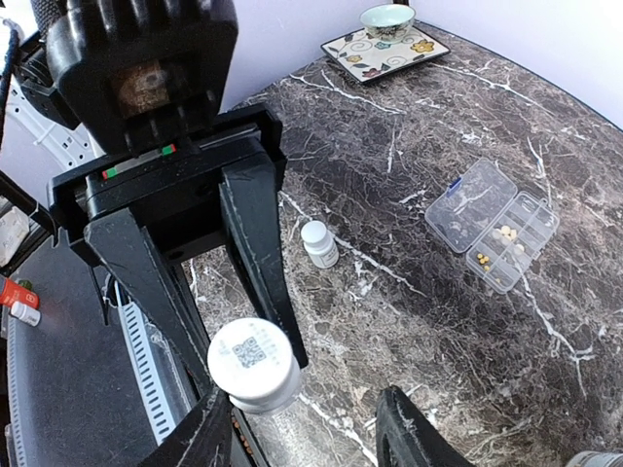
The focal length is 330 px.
The small white bottle located at (318, 242) has a depth from the camera of 35.5 centimeters.
From the image, the width of the small white bottle located at (318, 242) is estimated at 3.1 centimeters.
Looking at the cap located at (251, 362) and the patterned tray, what sits nearer the lens is the cap.
